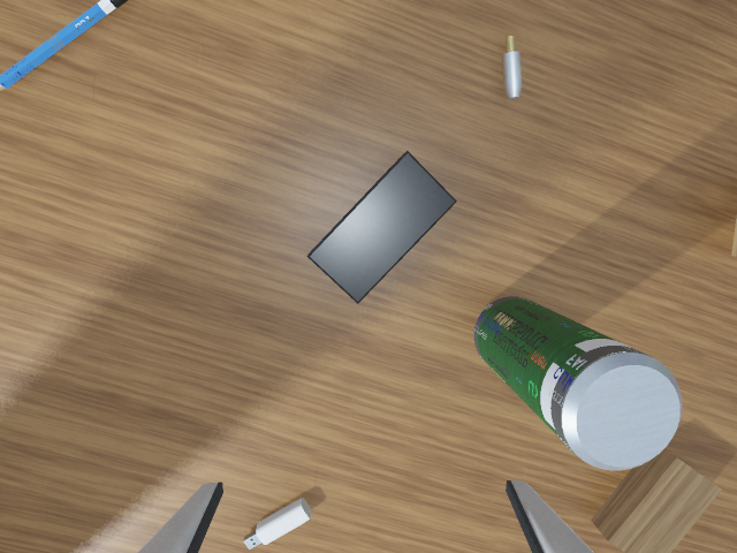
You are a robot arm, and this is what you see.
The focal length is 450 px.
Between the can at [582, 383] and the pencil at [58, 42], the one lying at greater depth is the pencil.
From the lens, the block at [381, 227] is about 27.7 cm away.
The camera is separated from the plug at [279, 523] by 31.6 cm.
